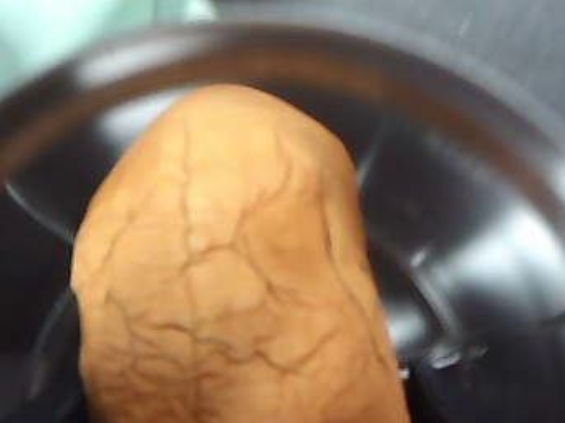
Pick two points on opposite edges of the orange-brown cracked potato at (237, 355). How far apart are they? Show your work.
Physical size ≈ 4.6 cm
Edge pixels: (85, 386), (386, 326)
Size in the image = √((386 − 85)² + (386 − 326)²) = 307 px
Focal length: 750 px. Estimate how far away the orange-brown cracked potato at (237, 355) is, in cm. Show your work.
Depth = focal length × physical size ÷ size in the image = 750 × 4.6 ÷ 307 = 11.2 cm
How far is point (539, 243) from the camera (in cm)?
13.8
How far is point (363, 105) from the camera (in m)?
0.145
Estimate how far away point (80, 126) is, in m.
0.145
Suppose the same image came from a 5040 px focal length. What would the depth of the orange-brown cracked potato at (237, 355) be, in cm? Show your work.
Depth = focal length × physical size ÷ size in the image = 5040 × 4.6 ÷ 307 = 75.5 cm
